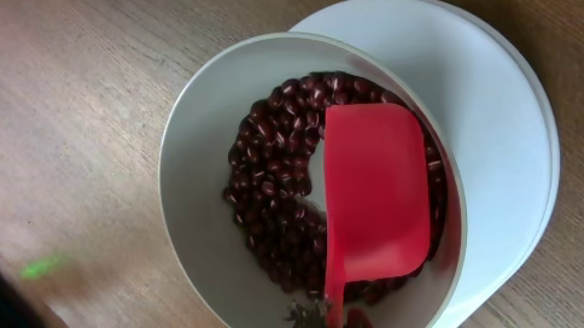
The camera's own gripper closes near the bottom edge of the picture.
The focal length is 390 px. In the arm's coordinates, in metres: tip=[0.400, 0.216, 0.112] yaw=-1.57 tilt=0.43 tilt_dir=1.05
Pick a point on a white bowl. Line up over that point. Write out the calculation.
White bowl: pixel (269, 58)
Going straight down, the gripper lands at: (426, 202)
Gap right in the image ≈ -0.048 m
Gap up in the image ≈ 0.068 m
Image right, in the arm's axes = (cos(yaw), sin(yaw)) = (cos(-1.57), sin(-1.57)) = (0.001, -1.000)
Image up, in the arm's axes = (-sin(yaw), cos(yaw)) = (1.000, 0.001)
Move = gap right × image right + gap up × image up = -0.048 × (0.001, -1.000) + 0.068 × (1.000, 0.001) = (0.068, 0.048) m
Target = tip + move = (0.400, 0.216) + (0.068, 0.048) = (0.468, 0.264) m
Distance to move = √(0.068² + 0.048²) = 0.083 m
Lined up already (within 0.02 m)? 0.083 ≥ 0.02, so no
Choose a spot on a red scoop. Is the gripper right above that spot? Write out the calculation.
Red scoop: pixel (377, 203)
Going straight down, the gripper lands at: (426, 202)
Gap right in the image ≈ 0.000 m
Gap up in the image ≈ 0.024 m
Image right, in the arm's axes = (cos(yaw), sin(yaw)) = (cos(-1.57), sin(-1.57)) = (0.001, -1.000)
Image up, in the arm's axes = (-sin(yaw), cos(yaw)) = (1.000, 0.001)
Move = gap right × image right + gap up × image up = 0.000 × (0.001, -1.000) + 0.024 × (1.000, 0.001) = (0.024, 0.000) m
Target = tip + move = (0.400, 0.216) + (0.024, 0.000) = (0.424, 0.216) m
Distance to move = √(0.024² + 0.000²) = 0.024 m
Lined up (within 0.02 m)? 0.024 ≥ 0.02, so no
